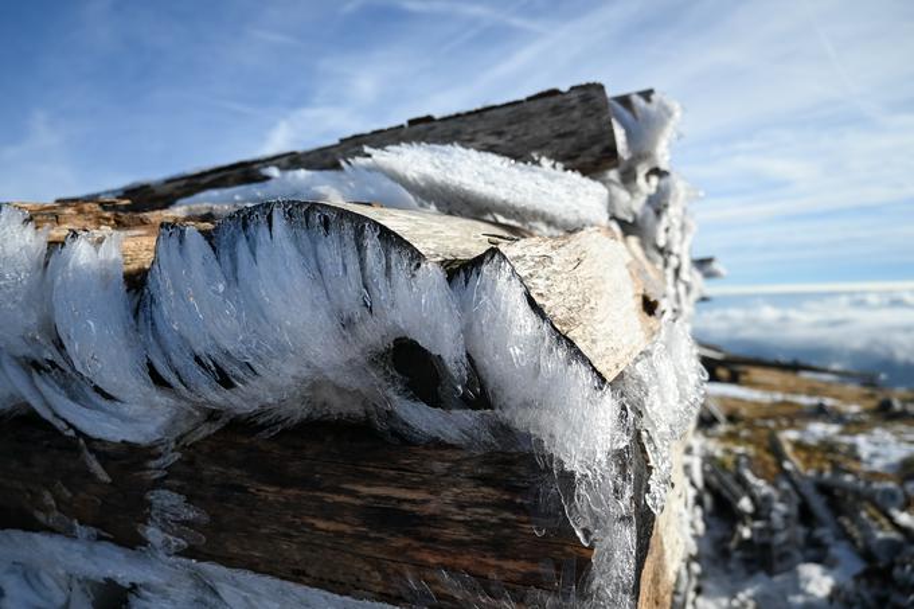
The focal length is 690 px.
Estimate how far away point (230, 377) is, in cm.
45.8
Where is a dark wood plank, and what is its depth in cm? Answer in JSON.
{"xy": [481, 128], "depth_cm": 90.5}
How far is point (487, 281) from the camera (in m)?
0.392
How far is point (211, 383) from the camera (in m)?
0.464
